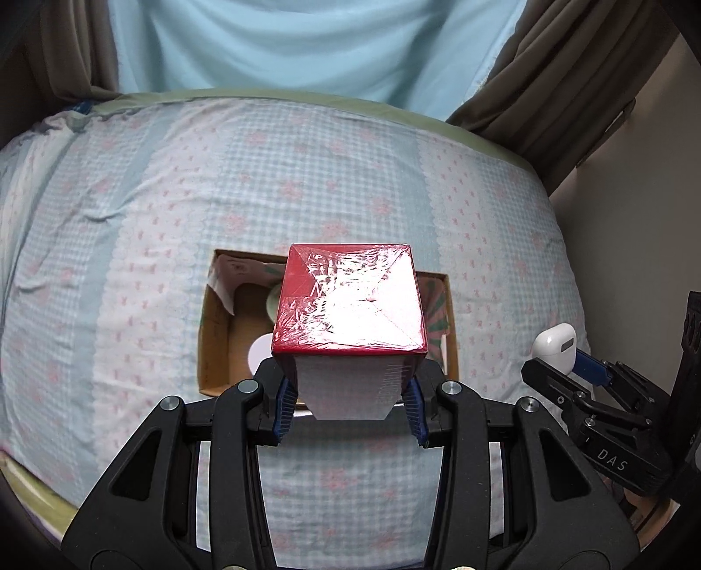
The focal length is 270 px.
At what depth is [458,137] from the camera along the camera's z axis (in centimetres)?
65.9

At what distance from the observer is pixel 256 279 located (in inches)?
14.43

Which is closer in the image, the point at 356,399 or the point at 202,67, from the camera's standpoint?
the point at 356,399

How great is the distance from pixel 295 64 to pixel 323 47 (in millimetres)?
112

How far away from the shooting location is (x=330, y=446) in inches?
12.90

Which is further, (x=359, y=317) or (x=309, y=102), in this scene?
(x=309, y=102)

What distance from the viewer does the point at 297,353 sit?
65 millimetres

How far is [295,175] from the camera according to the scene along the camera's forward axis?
484 mm

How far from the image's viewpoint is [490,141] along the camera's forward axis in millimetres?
719

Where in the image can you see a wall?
(635, 176)

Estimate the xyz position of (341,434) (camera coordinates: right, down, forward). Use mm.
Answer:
(-14, 242, 339)

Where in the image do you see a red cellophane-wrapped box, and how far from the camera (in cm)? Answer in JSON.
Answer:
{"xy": [351, 303], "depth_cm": 7.3}

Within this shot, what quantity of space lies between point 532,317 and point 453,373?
0.320 meters

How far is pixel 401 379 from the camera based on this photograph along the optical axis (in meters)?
0.076

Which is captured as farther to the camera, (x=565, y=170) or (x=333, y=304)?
(x=565, y=170)

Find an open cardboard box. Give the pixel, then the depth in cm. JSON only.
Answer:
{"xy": [215, 333], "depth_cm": 29.7}

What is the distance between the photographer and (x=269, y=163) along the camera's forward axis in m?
0.483

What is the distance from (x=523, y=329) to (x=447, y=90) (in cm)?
82.1

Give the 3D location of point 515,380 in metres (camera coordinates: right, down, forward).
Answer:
(0.328, 0.225, 0.435)

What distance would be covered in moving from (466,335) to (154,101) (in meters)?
0.935
